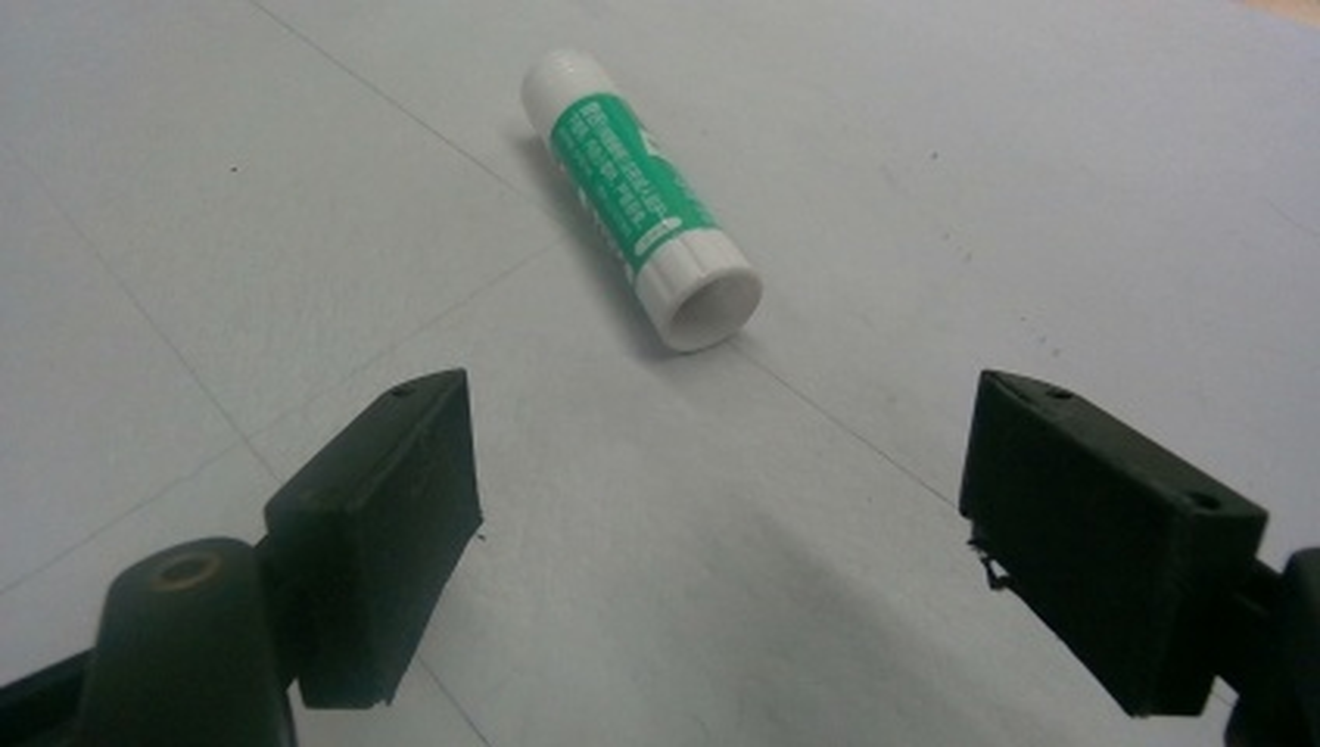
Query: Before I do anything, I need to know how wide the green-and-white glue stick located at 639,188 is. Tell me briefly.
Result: Probably around 2.3 cm.
